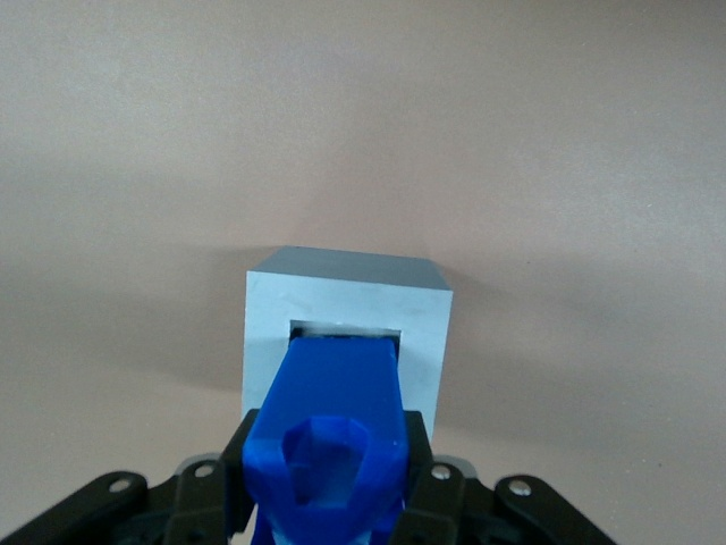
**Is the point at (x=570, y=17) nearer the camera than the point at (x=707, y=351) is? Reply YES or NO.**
YES.

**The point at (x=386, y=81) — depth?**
24.7 cm.

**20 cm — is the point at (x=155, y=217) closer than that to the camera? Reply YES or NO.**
NO.

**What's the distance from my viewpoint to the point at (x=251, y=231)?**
26.4 cm.

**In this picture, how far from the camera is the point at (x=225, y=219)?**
26.3 cm.

